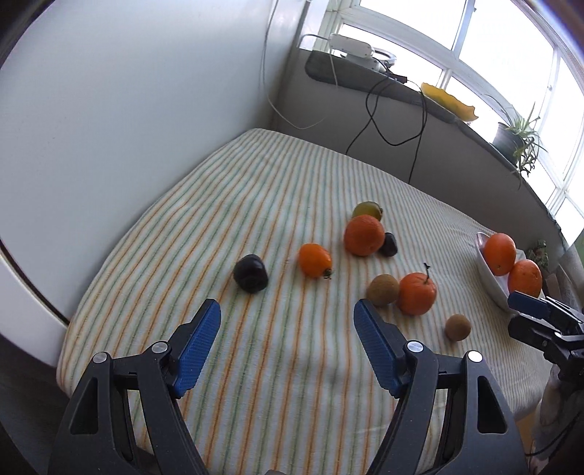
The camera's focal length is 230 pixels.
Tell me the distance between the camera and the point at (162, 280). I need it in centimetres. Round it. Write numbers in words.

Fourteen centimetres

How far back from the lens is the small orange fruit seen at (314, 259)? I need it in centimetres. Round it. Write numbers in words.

Seventeen centimetres

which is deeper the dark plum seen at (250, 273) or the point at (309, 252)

The point at (309, 252)

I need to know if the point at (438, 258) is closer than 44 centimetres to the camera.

Yes

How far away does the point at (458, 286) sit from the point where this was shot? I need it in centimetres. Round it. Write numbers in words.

Twenty-two centimetres

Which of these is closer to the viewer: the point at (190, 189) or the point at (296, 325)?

The point at (296, 325)

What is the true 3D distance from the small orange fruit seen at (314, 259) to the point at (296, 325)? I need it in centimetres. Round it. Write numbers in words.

Five centimetres

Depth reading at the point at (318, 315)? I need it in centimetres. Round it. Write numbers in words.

Fifteen centimetres

